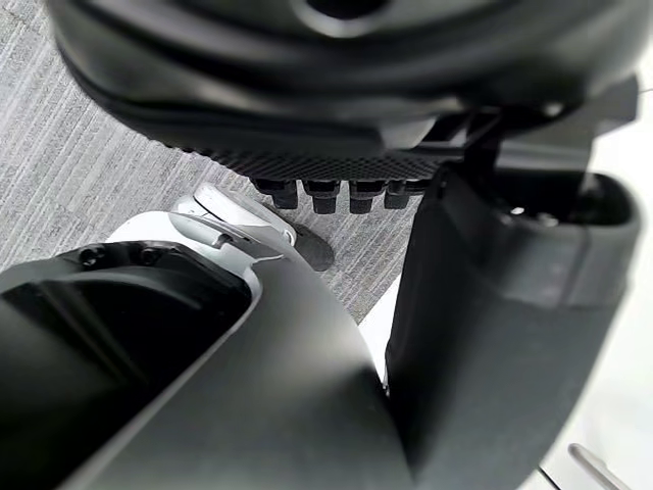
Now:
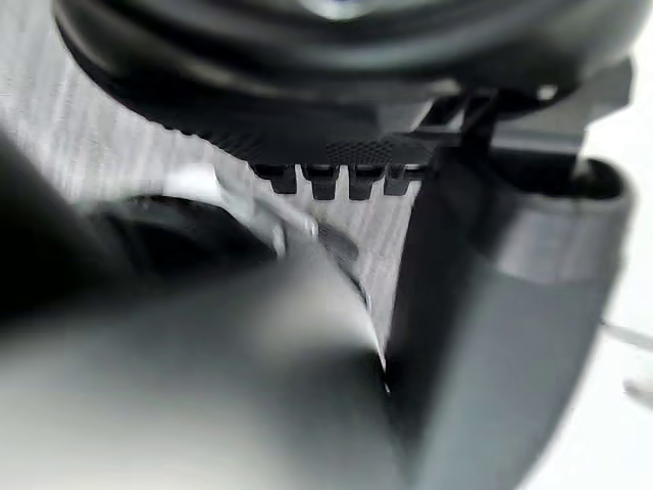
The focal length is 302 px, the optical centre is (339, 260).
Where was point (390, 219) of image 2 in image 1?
[368, 233]
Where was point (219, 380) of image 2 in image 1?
out of view
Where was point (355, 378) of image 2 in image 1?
on the gripper
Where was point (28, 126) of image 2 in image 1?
[29, 21]
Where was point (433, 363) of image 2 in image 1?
on the gripper
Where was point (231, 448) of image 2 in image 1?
out of view
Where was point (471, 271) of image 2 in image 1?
on the gripper
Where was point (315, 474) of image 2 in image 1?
out of view
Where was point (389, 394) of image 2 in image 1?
on the gripper
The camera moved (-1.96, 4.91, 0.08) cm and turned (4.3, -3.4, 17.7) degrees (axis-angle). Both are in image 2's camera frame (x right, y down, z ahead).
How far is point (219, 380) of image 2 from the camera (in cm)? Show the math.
Same point in image 1: out of view, so can't triangulate
Depth by eye ≈ 5.4 cm
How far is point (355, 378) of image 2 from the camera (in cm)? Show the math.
Same point in image 1: it moves with the camera, so can't triangulate
Depth by eye ≈ 7.0 cm
